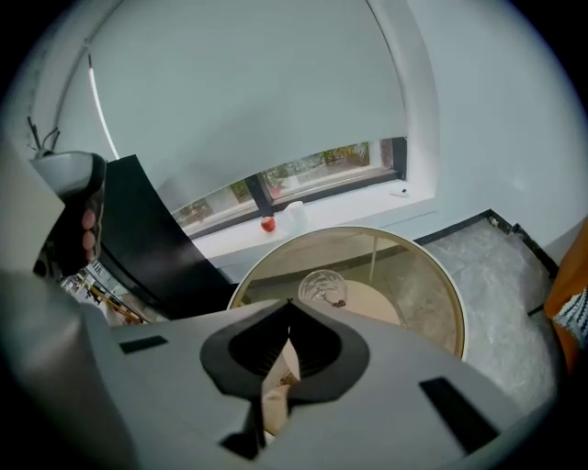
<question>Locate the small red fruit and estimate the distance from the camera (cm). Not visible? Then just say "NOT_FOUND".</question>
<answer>(268,223), 70 centimeters</answer>
